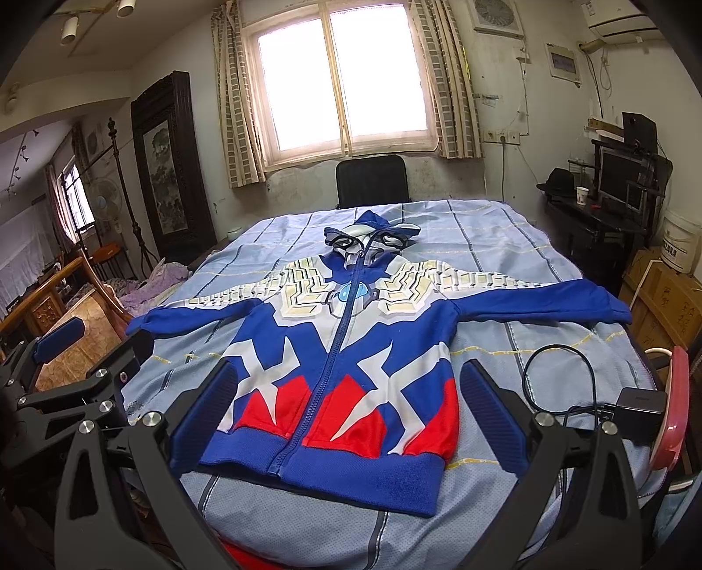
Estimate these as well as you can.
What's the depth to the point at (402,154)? It's 1444 millimeters away.
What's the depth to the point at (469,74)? It's 992 millimeters away.
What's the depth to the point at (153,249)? It's 1877 millimeters away.
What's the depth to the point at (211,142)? It's 1533 millimeters away.
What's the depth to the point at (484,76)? It's 1067 millimeters away.
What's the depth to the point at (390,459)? It's 190 millimeters away.
